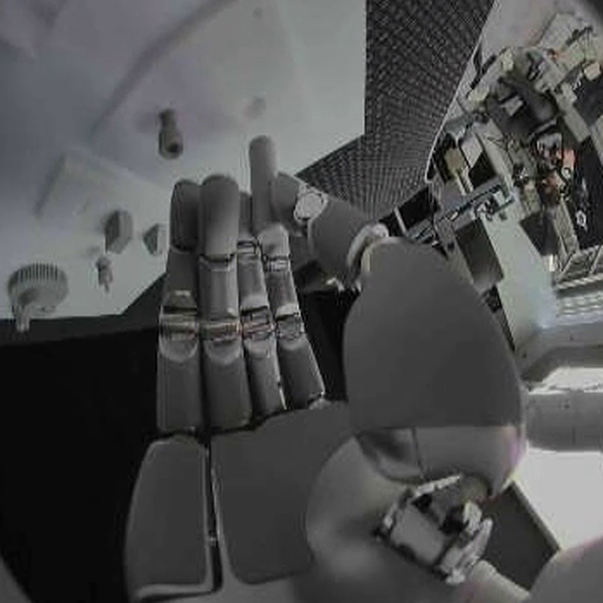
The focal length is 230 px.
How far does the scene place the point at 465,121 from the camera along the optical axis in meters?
0.84

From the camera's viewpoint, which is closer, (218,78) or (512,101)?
(218,78)

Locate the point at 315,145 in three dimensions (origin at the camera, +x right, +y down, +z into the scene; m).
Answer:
(0.011, -0.113, 0.191)

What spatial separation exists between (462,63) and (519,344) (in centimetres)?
372.8

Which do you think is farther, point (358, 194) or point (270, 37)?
point (358, 194)

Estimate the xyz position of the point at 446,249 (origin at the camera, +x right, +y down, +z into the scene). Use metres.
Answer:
(0.715, -0.194, 0.982)

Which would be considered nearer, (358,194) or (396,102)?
(396,102)

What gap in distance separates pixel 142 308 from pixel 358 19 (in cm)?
40.4

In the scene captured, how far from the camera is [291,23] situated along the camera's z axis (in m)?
0.08

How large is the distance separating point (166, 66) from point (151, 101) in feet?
0.06

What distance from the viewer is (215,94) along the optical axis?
0.10 m

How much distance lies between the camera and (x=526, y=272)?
6.947 feet

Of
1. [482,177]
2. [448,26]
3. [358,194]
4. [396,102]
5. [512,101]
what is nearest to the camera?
[448,26]

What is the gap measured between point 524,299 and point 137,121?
3732mm

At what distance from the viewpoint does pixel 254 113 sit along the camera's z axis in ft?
0.42

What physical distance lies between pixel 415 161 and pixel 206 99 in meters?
0.34

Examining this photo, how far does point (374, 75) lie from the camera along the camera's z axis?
0.14m

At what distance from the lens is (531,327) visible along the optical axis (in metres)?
2.19

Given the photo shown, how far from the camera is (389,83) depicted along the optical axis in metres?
0.15

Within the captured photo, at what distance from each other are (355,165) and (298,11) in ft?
0.64

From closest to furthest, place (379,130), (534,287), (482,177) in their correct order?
(379,130) < (482,177) < (534,287)

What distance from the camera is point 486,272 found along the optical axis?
0.95m

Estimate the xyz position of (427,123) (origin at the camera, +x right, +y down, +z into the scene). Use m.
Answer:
(0.159, -0.180, 0.228)
